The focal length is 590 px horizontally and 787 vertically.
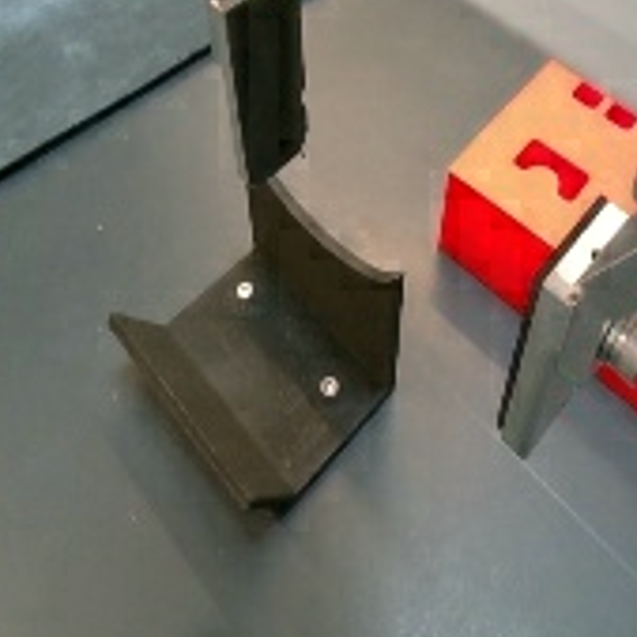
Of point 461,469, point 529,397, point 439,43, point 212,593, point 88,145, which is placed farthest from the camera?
point 439,43

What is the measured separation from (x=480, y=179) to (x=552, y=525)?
0.515 ft

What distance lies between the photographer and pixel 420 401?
1.103ft

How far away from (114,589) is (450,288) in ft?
0.771

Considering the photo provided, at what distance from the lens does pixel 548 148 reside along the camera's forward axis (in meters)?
0.366

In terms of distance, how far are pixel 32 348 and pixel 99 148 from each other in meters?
0.141

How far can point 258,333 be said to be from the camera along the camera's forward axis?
35.5cm

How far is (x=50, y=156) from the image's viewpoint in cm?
45.3

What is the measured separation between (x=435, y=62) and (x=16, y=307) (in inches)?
13.67

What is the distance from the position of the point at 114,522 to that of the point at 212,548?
53 mm

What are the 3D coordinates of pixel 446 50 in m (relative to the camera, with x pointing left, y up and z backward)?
(-0.110, 0.170, -0.507)

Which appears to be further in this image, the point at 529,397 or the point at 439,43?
the point at 439,43

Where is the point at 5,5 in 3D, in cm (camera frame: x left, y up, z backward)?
(22.0, 16.5, -44.3)

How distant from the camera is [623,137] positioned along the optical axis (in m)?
0.367

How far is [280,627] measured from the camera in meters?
0.276

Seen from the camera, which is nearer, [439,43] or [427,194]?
[427,194]

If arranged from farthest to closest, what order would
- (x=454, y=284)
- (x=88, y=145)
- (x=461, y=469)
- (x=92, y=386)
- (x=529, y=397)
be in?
1. (x=88, y=145)
2. (x=454, y=284)
3. (x=92, y=386)
4. (x=461, y=469)
5. (x=529, y=397)

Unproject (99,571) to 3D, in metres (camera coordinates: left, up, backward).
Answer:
(0.109, -0.095, -0.294)

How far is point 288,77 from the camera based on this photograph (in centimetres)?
17.8

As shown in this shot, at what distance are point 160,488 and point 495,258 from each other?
22.1 cm

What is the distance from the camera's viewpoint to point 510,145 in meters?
0.366

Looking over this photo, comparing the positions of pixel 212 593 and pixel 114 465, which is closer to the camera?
pixel 212 593

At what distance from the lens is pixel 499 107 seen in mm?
468
